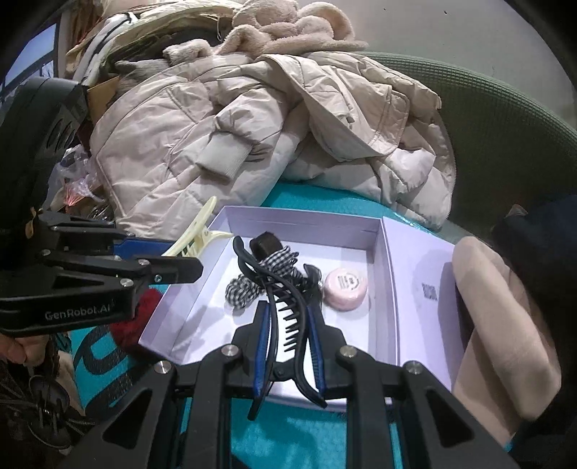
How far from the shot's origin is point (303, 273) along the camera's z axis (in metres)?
0.287

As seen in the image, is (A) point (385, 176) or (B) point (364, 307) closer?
(B) point (364, 307)

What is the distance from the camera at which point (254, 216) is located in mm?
316

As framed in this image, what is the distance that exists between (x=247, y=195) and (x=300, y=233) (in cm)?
9.8

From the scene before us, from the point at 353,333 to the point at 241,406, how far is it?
0.140m

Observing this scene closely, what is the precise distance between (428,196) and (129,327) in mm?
483

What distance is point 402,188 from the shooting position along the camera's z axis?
314 millimetres

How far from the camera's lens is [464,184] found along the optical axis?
1.075ft

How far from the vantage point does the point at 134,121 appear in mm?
304

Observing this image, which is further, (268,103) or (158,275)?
(268,103)

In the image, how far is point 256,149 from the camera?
0.294 meters

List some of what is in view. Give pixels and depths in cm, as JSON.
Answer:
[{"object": "checked scrunchie", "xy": [245, 289], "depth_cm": 23.7}, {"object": "pink round tin", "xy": [346, 289], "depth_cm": 23.7}, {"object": "black hair clip", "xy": [291, 306], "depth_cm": 12.2}]

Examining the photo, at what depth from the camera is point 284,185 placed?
383mm

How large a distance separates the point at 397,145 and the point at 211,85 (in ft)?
1.287

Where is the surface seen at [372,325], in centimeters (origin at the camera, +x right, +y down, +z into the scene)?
(9.5, 8.6, 22.3)

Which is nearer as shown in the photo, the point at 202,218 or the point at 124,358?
the point at 202,218

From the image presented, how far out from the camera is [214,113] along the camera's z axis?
362mm

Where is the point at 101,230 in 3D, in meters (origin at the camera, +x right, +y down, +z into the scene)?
(-0.135, -0.014, 0.119)
